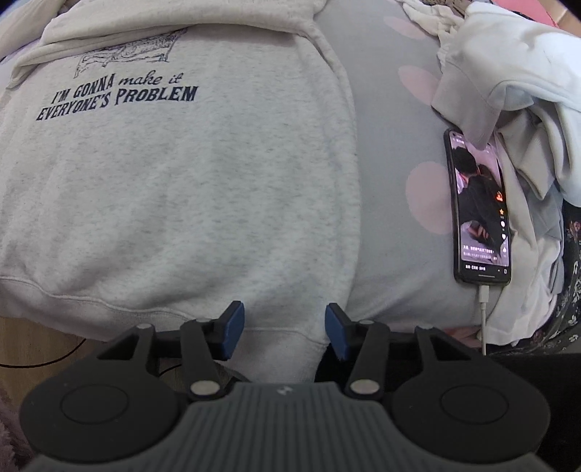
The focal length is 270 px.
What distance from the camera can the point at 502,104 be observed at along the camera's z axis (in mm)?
177

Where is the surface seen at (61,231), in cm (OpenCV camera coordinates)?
(-20.6, -1.2, 18.7)

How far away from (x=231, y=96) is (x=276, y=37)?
11.3 cm

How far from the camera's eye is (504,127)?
8.33 inches

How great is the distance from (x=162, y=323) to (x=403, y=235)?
8.94 inches

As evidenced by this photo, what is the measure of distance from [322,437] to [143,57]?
1.165 feet

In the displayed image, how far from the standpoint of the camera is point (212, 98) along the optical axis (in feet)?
0.73

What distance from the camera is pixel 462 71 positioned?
0.20m

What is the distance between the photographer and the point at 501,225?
24.9 centimetres

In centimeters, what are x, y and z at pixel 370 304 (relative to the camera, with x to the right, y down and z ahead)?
(7.5, 5.4, 23.1)

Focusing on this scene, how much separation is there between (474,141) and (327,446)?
1.084ft

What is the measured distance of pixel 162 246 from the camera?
0.659 feet

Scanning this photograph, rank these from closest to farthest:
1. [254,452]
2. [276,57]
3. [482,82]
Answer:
[254,452]
[482,82]
[276,57]

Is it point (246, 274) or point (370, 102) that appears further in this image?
point (370, 102)

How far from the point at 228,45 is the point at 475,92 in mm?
271

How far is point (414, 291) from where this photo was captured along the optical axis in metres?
0.24

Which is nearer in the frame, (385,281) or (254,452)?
(254,452)

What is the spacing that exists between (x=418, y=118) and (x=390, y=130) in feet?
0.15

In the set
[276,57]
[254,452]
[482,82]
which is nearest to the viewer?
[254,452]

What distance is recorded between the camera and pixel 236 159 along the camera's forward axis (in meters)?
0.22

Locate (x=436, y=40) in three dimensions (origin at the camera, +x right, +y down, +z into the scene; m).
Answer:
(0.246, -0.335, 0.301)

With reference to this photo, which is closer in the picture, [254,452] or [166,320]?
[254,452]

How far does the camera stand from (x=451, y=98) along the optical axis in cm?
23.1
